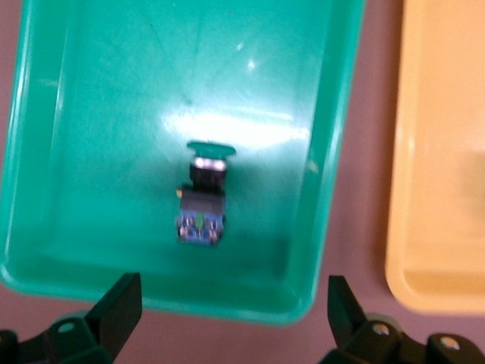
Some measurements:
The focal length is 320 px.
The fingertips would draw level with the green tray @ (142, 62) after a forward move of 11.5 cm.
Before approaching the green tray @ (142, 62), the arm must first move 8.4 cm left and 13.4 cm up.
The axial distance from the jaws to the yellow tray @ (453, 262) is 11.7 cm.
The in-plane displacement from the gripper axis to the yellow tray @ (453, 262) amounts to 18.8 cm right and 4.1 cm down.
